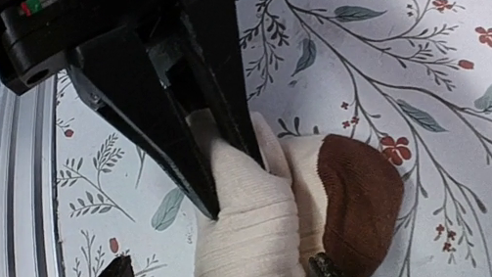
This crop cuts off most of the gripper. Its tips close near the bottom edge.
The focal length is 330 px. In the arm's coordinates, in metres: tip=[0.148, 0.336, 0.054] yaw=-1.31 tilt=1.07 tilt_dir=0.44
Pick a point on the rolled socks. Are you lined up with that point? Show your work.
Rolled socks: at (258, 235)
Where the gripper would land if lowered vertically: (223, 271)
Error right in the image ≈ 0.011 m
Error up in the image ≈ 0.011 m
Image right, in the arm's axes = (cos(yaw), sin(yaw)) = (cos(-1.31), sin(-1.31)) = (0.258, -0.966)
Image up, in the arm's axes = (-sin(yaw), cos(yaw)) = (0.966, 0.258)
Move = error right × image right + error up × image up = 0.011 × (0.258, -0.966) + 0.011 × (0.966, 0.258) = (0.013, -0.008) m
Goal = tip + move = (0.148, 0.336) + (0.013, -0.008) = (0.161, 0.328) m
Distance to move = √(0.013² + (-0.008)²) = 0.015 m
Lined up (within 0.02 m)? 0.015 < 0.02, so yes
